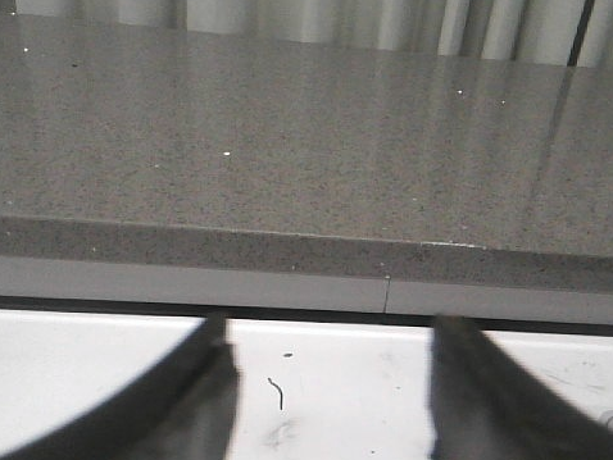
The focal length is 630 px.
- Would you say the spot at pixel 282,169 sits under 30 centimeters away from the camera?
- no
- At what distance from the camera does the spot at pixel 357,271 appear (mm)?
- 556 millimeters
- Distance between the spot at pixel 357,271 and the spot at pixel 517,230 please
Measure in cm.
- 15.4 centimeters
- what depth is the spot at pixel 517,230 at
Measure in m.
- 0.570 meters
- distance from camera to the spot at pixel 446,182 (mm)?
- 646 millimeters
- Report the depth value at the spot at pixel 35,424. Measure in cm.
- 46.9 centimeters
